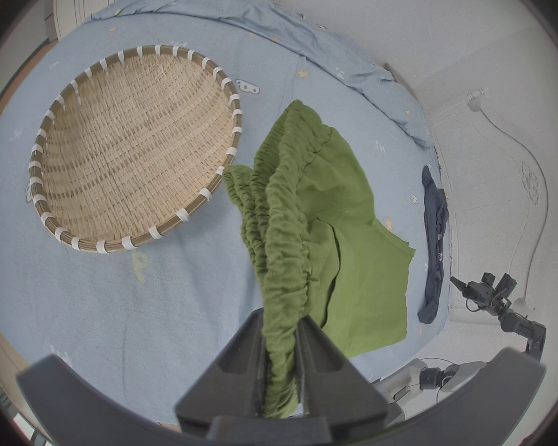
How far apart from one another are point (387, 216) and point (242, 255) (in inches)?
14.76

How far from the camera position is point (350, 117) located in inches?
15.42

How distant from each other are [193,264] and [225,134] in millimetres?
176

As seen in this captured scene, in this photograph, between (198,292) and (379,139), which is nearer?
(198,292)

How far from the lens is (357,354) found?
0.869ft

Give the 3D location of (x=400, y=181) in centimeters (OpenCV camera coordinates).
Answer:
(39.4, -13.4, 45.1)

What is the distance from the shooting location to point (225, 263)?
20.7 centimetres

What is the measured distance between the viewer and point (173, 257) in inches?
7.16

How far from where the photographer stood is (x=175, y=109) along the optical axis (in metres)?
0.198

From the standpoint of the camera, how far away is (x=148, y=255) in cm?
16.9

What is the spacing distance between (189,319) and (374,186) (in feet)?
1.502

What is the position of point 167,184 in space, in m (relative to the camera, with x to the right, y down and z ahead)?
(-0.148, -0.052, 0.191)

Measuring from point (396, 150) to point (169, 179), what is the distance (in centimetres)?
66.8

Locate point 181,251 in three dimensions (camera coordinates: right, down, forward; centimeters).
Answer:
(-12.2, 3.5, 18.7)

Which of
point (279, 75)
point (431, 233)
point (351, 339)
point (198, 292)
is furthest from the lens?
point (431, 233)

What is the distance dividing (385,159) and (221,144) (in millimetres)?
471

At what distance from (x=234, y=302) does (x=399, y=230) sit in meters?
0.451

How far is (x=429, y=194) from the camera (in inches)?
20.90

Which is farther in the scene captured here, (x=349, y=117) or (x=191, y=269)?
(x=349, y=117)

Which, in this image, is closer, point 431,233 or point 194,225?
point 194,225

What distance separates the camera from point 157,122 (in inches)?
7.50

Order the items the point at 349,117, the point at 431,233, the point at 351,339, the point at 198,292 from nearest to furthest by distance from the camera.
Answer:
the point at 198,292
the point at 351,339
the point at 349,117
the point at 431,233

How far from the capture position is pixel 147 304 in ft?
0.519
